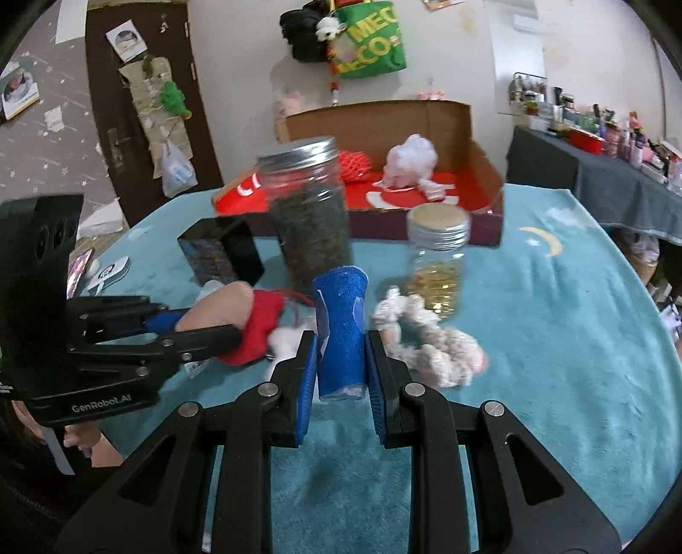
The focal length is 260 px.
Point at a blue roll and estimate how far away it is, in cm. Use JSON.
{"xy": [339, 289], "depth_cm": 13.3}
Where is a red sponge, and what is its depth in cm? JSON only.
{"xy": [268, 302], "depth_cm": 19.8}
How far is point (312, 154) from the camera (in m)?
0.148
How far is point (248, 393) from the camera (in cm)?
7.4
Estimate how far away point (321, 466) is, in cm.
11.3
